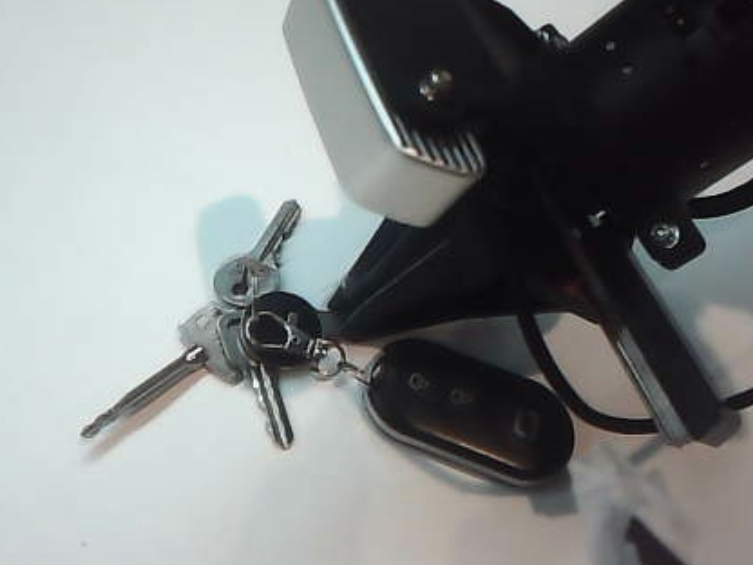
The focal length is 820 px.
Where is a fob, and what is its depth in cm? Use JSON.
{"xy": [476, 417], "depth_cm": 26.2}
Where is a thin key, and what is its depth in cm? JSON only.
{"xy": [248, 276], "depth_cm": 29.0}
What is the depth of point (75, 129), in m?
0.325
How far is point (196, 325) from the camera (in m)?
0.281
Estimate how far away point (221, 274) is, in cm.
29.2
